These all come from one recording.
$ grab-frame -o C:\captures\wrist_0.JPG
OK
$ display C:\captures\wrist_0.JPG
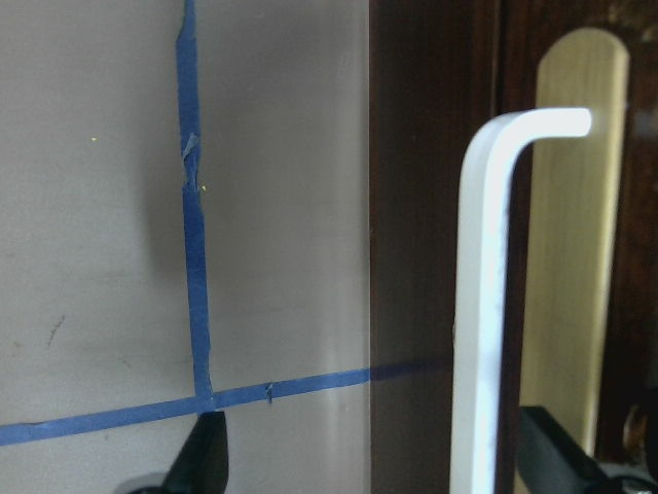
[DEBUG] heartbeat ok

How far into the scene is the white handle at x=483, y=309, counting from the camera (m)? The camera is 0.130 m from the white handle at x=483, y=309.
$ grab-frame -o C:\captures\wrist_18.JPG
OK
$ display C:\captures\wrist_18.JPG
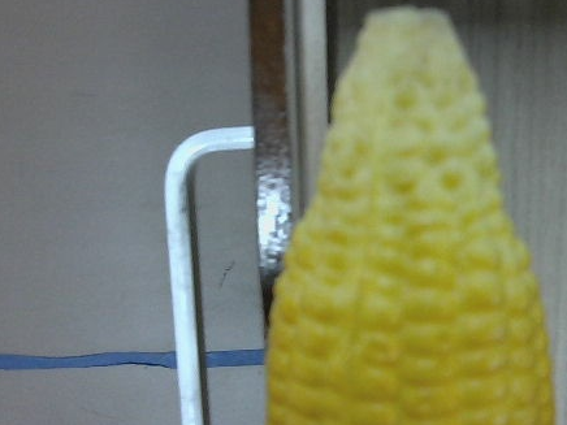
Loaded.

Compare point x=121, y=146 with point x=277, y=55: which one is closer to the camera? Point x=277, y=55 is in front.
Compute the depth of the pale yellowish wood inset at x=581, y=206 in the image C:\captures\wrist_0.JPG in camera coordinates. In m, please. About 0.128 m from the camera.
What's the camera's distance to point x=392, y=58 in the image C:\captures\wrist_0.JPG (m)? That's 0.234 m.
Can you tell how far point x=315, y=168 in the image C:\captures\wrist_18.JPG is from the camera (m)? About 0.175 m from the camera.
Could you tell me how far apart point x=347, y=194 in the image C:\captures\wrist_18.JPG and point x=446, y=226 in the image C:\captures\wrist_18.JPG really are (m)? I'd say 0.017 m.
